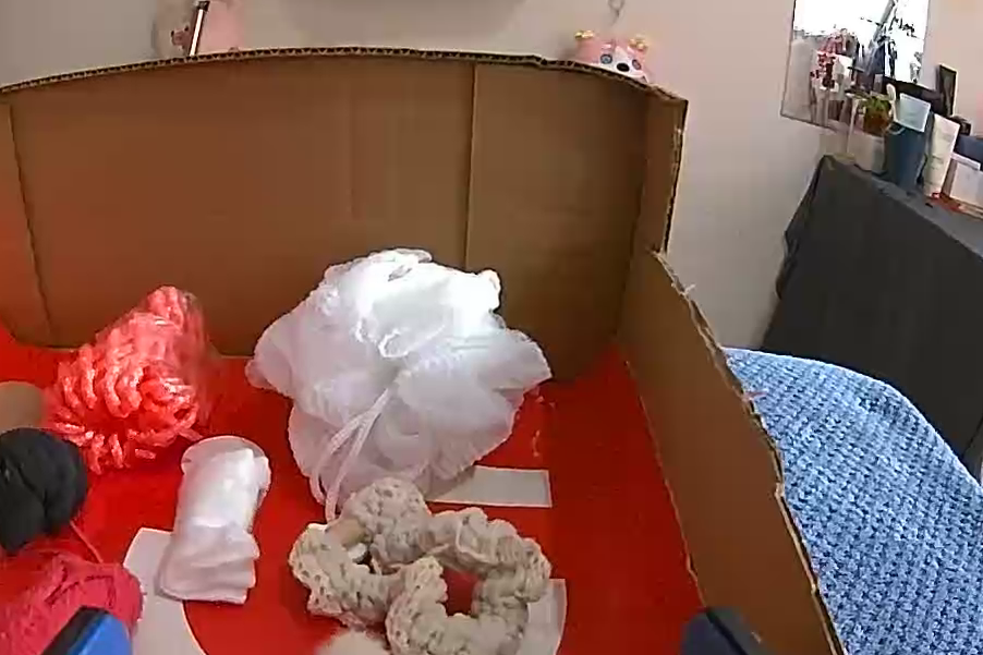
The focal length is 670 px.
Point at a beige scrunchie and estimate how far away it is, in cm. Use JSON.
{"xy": [424, 575], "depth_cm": 16.6}
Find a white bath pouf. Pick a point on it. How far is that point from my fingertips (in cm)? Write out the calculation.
Where the fingertips would meet: at (408, 605), depth ≈ 12.9 cm
White bath pouf: at (402, 363), depth ≈ 21.1 cm
Forward = object depth - fingertip depth = 21.1 - 12.9 = 8.2 cm
Right of the fingertips ≈ -0.1 cm
Down from the fingertips ≈ -5.5 cm
Total distance = √(forward² + right² + down²) = √(8.2² + (-0.1)² + (-5.5)²) = 9.9 cm
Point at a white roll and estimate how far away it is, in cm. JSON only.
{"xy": [217, 516], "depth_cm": 19.0}
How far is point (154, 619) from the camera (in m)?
0.18
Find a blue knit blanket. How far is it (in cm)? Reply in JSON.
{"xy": [947, 592], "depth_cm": 18.5}
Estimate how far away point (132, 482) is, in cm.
22.8
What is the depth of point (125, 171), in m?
0.26
